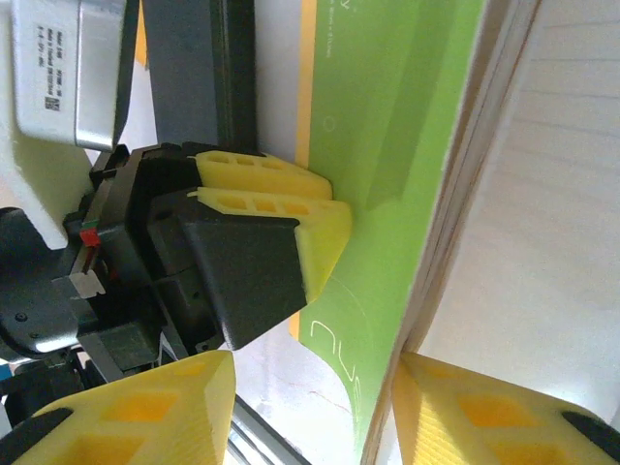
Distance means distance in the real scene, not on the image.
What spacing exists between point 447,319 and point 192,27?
18.6 centimetres

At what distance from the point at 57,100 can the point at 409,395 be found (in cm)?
11.8

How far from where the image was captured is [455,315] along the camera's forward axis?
154mm

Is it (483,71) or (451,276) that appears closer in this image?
(483,71)

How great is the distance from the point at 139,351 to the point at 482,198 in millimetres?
127

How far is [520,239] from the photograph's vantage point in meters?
0.129

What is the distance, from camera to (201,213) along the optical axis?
121mm

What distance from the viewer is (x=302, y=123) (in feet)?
0.602

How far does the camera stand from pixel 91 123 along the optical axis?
0.361 ft

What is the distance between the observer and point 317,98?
0.171 meters

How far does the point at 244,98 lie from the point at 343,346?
0.464 feet

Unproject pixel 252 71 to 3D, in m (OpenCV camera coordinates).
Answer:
(-0.029, -0.084, 0.199)

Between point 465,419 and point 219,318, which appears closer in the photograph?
point 465,419

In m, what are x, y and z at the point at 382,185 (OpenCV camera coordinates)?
(0.030, -0.018, 0.151)

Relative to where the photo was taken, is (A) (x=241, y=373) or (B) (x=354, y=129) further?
(A) (x=241, y=373)

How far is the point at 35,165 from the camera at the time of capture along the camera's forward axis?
11.7cm

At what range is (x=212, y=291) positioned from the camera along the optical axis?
0.128 m
